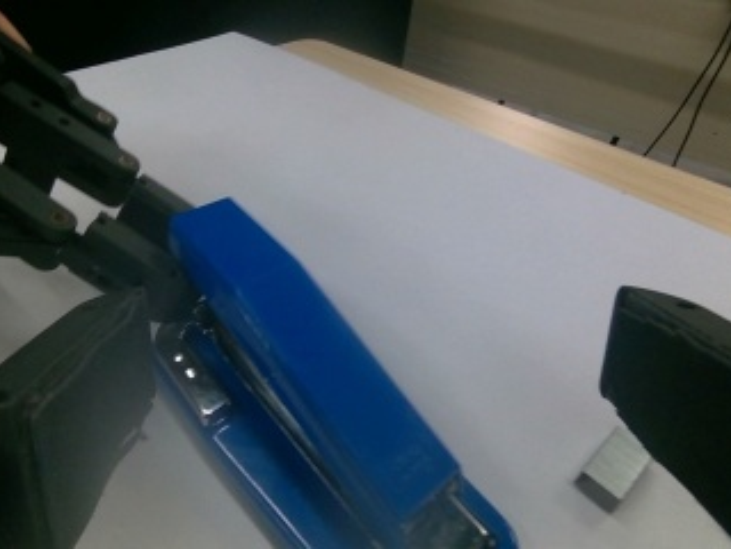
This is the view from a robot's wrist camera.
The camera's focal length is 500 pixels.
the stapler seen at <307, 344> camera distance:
13.1 centimeters
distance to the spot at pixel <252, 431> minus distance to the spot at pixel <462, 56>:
-131.7 centimeters
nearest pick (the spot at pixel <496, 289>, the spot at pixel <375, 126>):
The spot at pixel <496, 289>
